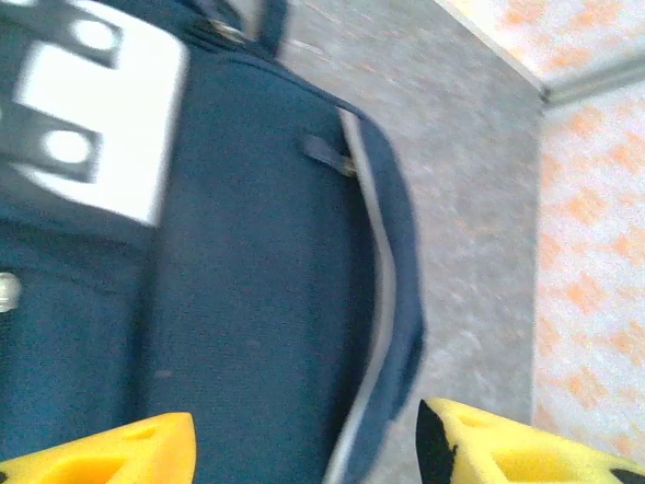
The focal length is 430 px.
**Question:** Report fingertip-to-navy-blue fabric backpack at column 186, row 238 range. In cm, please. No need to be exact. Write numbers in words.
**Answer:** thirteen centimetres

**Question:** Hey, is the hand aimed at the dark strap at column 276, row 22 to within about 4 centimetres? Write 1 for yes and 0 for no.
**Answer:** 0

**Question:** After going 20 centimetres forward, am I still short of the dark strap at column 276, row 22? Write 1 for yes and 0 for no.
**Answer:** 1

